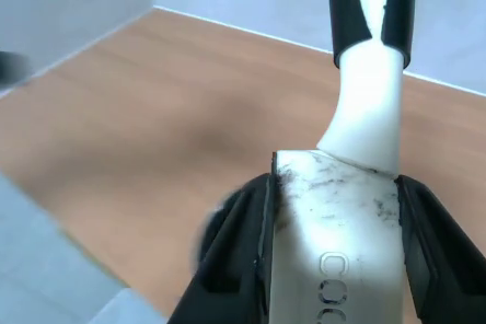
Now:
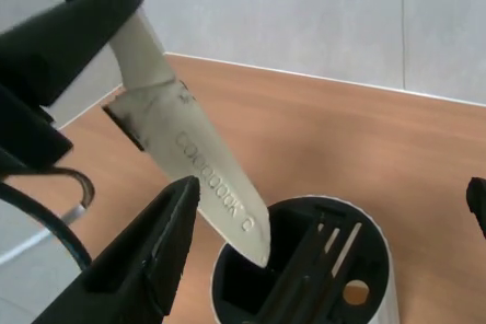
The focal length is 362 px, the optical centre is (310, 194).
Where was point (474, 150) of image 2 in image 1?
[471, 140]
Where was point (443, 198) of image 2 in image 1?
[437, 187]
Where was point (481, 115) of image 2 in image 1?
[480, 105]
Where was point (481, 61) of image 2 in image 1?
out of view
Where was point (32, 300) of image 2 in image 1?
out of view
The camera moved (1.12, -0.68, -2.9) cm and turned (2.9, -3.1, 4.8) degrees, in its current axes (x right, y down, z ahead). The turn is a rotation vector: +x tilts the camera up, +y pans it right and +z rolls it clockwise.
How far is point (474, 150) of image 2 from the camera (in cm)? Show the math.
Match in image 1: (471, 140)
Lens distortion: small
With the camera's turn undone = (471, 140) rotated by (-2.9, 3.1, -4.8) degrees = (489, 143)
Disparity in x = 489 - 474 = 15 px
Pixels from centre = 489 - 310 = 179 px
Depth = (focal length * move right - pixels from centre * move ahead) / disparity = (362 * 1.12 - 179 * (-2.9)) / 15 = (405.44 - (-519.1)) / 15 = 924.54 / 15 = 61.6 cm
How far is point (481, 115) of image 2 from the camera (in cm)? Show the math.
Match in image 1: (480, 105)
Lens distortion: small
With the camera's turn undone = (480, 105) rotated by (-2.9, 3.1, -4.8) degrees = (495, 107)
Disparity in x = 495 - 481 = 14 px
Pixels from centre = 495 - 310 = 185 px
Depth = (focal length * move right - pixels from centre * move ahead) / disparity = (362 * 1.12 - 185 * (-2.9)) / 14 = (405.44 - (-536.5)) / 14 = 941.94 / 14 = 67.3 cm
